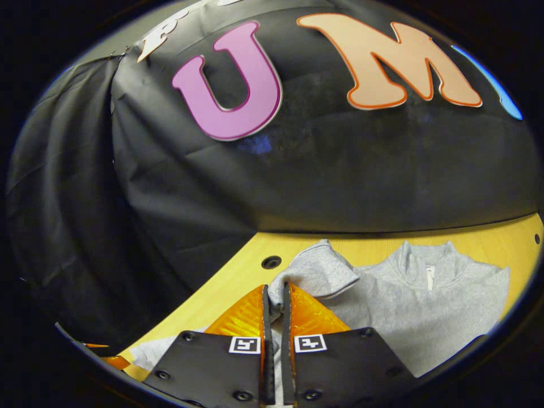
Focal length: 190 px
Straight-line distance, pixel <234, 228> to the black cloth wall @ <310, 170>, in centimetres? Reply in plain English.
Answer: Around 33.1 cm.
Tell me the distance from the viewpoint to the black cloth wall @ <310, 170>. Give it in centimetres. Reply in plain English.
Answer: The depth is 39.9 cm.
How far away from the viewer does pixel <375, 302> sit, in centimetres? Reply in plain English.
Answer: Roughly 22.4 cm from the viewpoint.
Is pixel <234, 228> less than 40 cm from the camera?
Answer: no
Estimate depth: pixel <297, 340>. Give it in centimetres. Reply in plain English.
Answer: That's 5.8 cm.
